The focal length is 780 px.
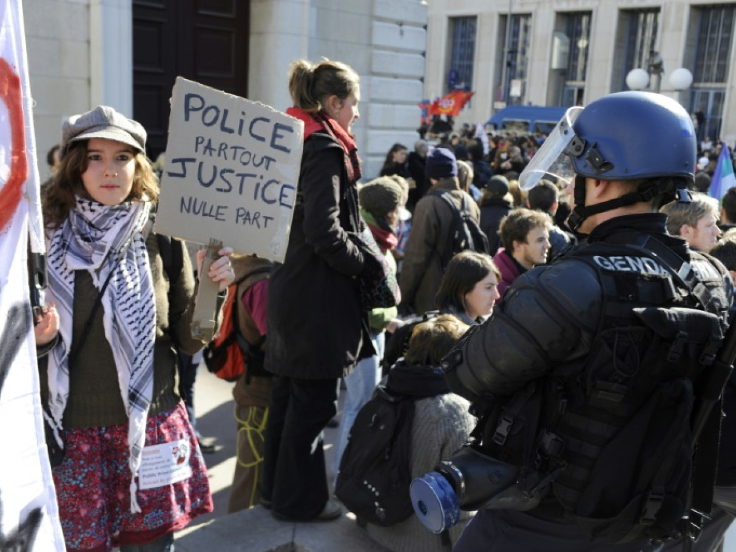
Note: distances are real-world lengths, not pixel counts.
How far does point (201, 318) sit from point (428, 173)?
3.58 meters

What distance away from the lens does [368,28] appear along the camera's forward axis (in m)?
10.8

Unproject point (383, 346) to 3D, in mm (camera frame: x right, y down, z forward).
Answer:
(92, 422, 4691)

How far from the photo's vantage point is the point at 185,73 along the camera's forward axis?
8971mm

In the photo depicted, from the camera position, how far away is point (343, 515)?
3.65 m

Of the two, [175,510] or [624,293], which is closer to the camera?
[624,293]

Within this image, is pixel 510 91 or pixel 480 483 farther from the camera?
pixel 510 91

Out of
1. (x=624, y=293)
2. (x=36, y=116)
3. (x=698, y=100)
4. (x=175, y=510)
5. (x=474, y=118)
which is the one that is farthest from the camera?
(x=474, y=118)

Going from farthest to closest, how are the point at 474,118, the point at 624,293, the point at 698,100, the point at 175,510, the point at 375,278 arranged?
the point at 474,118, the point at 698,100, the point at 375,278, the point at 175,510, the point at 624,293

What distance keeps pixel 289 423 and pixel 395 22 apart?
887cm

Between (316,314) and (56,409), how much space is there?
1.26 metres

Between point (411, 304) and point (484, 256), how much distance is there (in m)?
1.57

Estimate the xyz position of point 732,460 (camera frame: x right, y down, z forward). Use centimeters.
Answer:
(124, 63, 264)

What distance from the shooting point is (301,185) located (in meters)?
3.25

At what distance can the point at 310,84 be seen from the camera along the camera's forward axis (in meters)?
3.36

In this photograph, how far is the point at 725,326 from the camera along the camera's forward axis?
2034 mm

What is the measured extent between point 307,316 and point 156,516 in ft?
3.72

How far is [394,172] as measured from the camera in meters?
10.4

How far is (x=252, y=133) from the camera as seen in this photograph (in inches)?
100

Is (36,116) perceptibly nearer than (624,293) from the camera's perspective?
No

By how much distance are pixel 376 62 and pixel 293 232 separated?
27.1 ft

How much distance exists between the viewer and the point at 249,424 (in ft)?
12.7

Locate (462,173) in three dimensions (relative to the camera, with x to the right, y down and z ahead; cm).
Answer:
(77, -84, 636)
